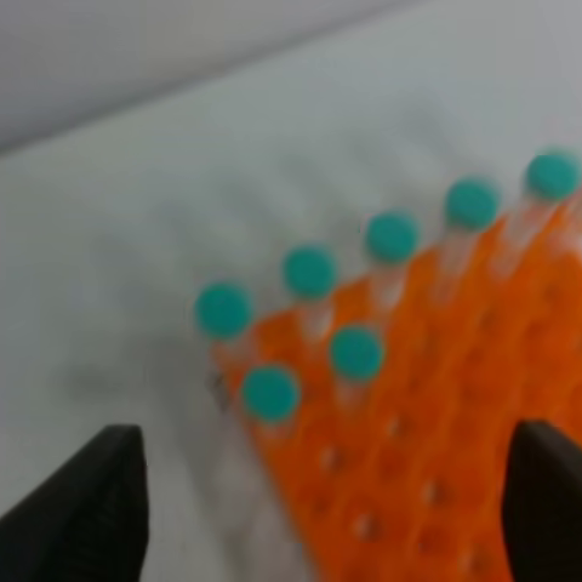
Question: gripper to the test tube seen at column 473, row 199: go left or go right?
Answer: Right.

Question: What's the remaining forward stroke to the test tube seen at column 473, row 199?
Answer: 7.0 in.

